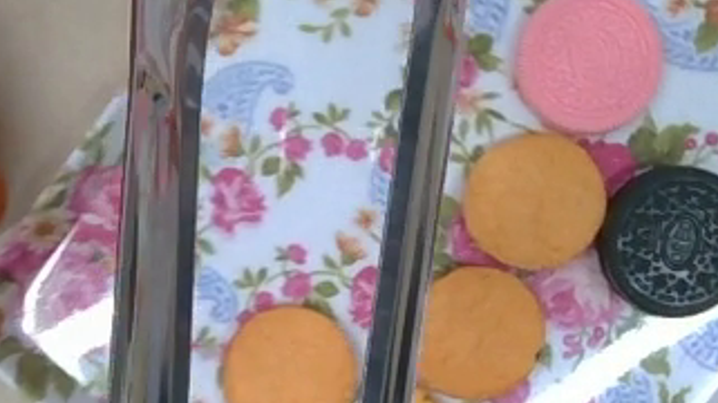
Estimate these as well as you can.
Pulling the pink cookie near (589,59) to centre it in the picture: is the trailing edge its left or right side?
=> Right
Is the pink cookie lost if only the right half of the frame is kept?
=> No
